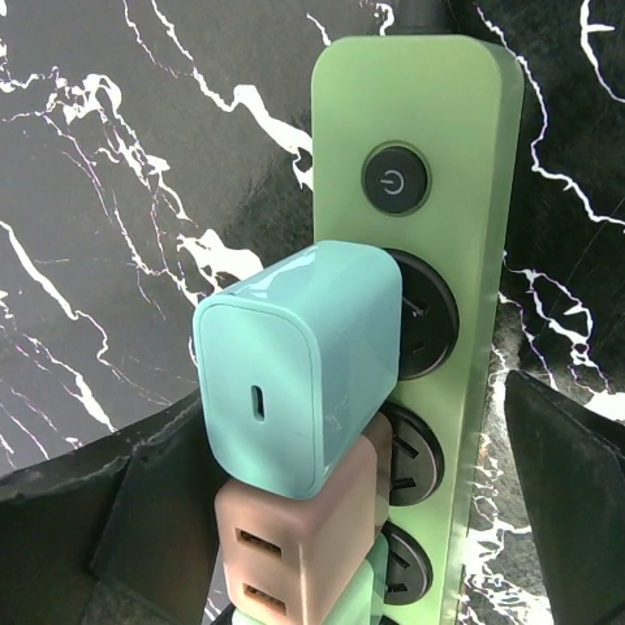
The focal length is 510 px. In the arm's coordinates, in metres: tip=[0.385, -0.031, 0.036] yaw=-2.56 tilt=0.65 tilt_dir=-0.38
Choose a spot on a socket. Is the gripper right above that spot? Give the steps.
Socket: at (417, 449)
Spot straight below the gripper: (374, 384)
Offset right in the image: about 0.015 m
Offset up in the image: about -0.015 m
Image right, in the arm's axes = (cos(yaw), sin(yaw)) = (cos(-2.56), sin(-2.56)) = (-0.836, -0.549)
Image up, in the arm's axes = (-sin(yaw), cos(yaw)) = (0.549, -0.836)
Move = offset right * image right + offset up * image up = 0.015 * (-0.836, -0.549) + (-0.015) * (0.549, -0.836) = (-0.021, 0.004) m
Target = tip + move = (0.385, -0.031) + (-0.021, 0.004) = (0.364, -0.027) m
Length of the move = sqrt((-0.021)^2 + 0.004^2) = 0.021 m
Lined up (within 0.02 m)? 0.021 >= 0.02, so no
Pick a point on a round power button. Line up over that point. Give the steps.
Round power button: at (396, 181)
Spot straight below the gripper: (374, 384)
Offset right in the image: about 0.010 m
Offset up in the image: about 0.058 m
Image right, in the arm's axes = (cos(yaw), sin(yaw)) = (cos(-2.56), sin(-2.56)) = (-0.836, -0.549)
Image up, in the arm's axes = (-sin(yaw), cos(yaw)) = (0.549, -0.836)
Move = offset right * image right + offset up * image up = 0.010 * (-0.836, -0.549) + 0.058 * (0.549, -0.836) = (0.023, -0.054) m
Target = tip + move = (0.385, -0.031) + (0.023, -0.054) = (0.408, -0.085) m
Length of the move = sqrt(0.023^2 + (-0.054)^2) = 0.059 m
Lined up before the move (within 0.02 m)? 0.059 >= 0.02, so no
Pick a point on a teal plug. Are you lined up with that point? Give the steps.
Teal plug: at (298, 341)
Spot straight below the gripper: (374, 384)
Offset right in the image: about 0.009 m, ignoring height (the point only appears left of the landing spot because of the viewpoint)
Offset up in the image: about 0.035 m
Image right, in the arm's axes = (cos(yaw), sin(yaw)) = (cos(-2.56), sin(-2.56)) = (-0.836, -0.549)
Image up, in the arm's axes = (-sin(yaw), cos(yaw)) = (0.549, -0.836)
Move = offset right * image right + offset up * image up = 0.009 * (-0.836, -0.549) + 0.035 * (0.549, -0.836) = (0.012, -0.034) m
Target = tip + move = (0.385, -0.031) + (0.012, -0.034) = (0.397, -0.065) m
Length of the move = sqrt(0.012^2 + (-0.034)^2) = 0.036 m
Lined up (within 0.02 m)? 0.036 >= 0.02, so no
